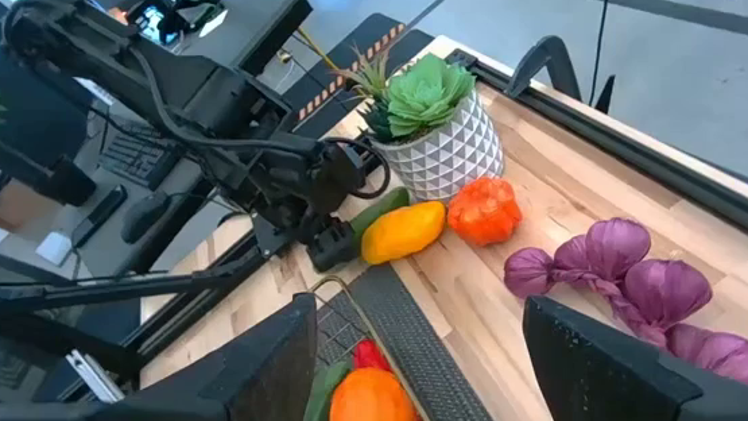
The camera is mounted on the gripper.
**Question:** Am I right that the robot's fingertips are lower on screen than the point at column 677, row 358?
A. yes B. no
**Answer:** B. no

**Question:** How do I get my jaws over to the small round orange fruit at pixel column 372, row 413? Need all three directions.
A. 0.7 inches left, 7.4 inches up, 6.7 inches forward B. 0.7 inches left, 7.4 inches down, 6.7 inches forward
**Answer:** B. 0.7 inches left, 7.4 inches down, 6.7 inches forward

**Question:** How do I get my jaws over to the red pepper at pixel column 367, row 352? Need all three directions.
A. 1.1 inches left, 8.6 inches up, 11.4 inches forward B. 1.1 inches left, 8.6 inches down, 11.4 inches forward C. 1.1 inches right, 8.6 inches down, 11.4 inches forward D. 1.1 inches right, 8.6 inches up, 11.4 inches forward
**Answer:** B. 1.1 inches left, 8.6 inches down, 11.4 inches forward

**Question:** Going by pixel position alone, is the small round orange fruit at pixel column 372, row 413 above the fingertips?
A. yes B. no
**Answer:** B. no

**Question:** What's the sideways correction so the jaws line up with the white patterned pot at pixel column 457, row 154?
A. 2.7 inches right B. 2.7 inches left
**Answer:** A. 2.7 inches right

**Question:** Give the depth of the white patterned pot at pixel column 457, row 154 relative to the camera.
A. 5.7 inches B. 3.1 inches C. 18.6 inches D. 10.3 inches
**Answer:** C. 18.6 inches

